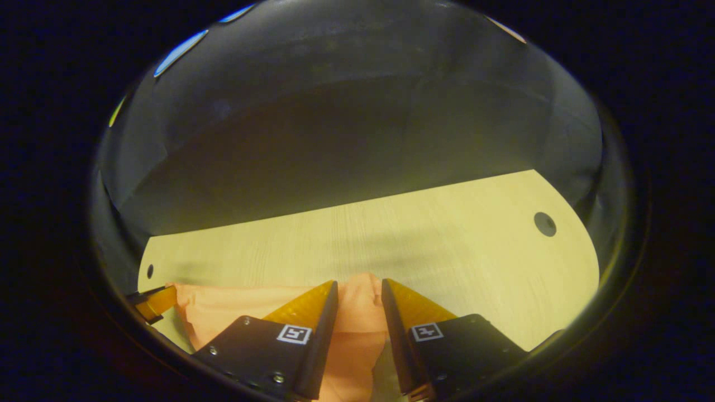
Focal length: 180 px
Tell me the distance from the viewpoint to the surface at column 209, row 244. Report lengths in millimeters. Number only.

232

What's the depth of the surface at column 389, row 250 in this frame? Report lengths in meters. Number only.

0.19

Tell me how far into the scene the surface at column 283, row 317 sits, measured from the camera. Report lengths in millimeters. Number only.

80

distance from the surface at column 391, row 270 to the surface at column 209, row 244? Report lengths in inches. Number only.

12

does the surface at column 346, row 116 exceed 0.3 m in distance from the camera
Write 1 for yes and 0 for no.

0

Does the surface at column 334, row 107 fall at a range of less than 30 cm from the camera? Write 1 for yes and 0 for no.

1

